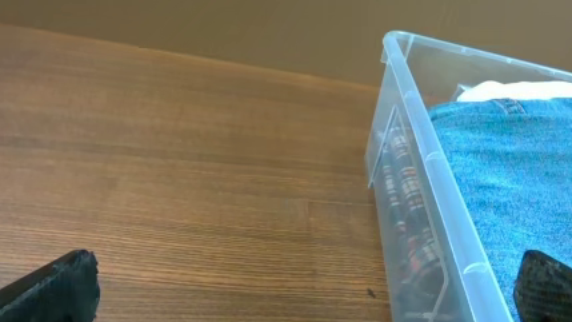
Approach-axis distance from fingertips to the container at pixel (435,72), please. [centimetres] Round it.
36 centimetres
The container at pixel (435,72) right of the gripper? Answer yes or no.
yes
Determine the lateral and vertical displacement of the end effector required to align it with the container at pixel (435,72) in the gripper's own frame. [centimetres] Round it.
13 centimetres to the right, 8 centimetres down
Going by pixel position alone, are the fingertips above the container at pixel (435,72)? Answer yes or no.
no
